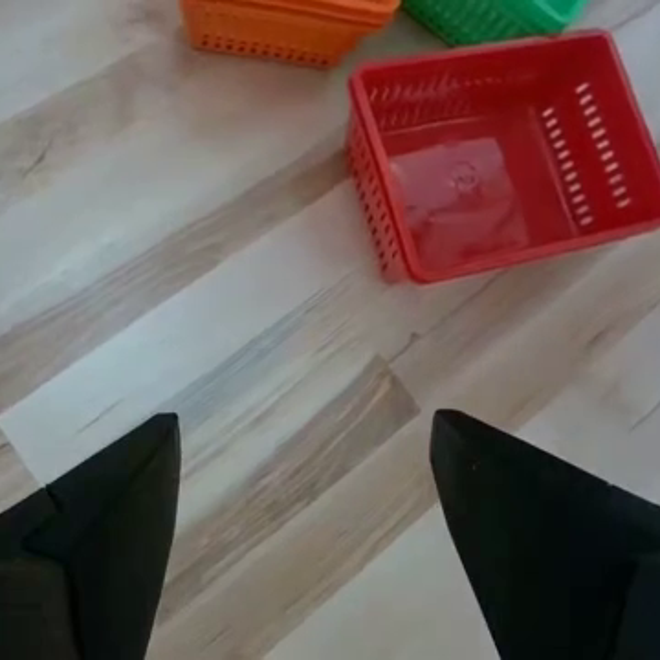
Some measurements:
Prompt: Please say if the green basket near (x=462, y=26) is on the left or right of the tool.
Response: right

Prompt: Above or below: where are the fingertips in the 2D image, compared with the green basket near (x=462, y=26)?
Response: below

